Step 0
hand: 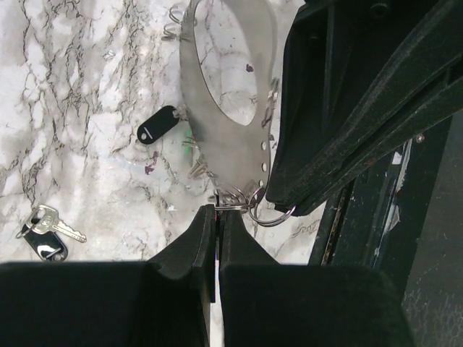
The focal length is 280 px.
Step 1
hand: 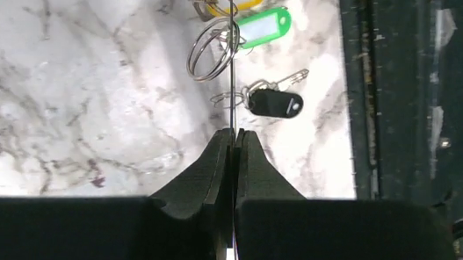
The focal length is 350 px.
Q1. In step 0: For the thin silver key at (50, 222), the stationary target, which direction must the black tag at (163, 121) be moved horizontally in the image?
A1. left

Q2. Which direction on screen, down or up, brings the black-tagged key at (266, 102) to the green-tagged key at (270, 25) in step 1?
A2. up

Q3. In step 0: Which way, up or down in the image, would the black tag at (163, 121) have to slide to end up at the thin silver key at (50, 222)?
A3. down

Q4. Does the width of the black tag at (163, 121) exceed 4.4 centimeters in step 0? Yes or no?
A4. no

